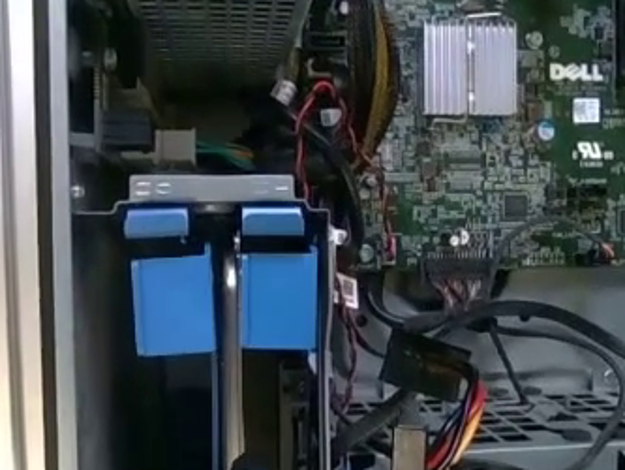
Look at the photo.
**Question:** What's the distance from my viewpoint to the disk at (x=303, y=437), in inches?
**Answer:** Approx. 8.2 in

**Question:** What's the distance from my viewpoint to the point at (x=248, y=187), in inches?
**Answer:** Approx. 8.0 in

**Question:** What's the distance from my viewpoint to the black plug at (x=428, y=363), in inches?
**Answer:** Approx. 8.0 in

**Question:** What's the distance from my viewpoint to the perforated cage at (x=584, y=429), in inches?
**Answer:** Approx. 11.6 in

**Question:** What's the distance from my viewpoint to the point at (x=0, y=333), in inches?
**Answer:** Approx. 13.4 in

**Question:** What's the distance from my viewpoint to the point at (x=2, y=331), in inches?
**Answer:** Approx. 13.4 in

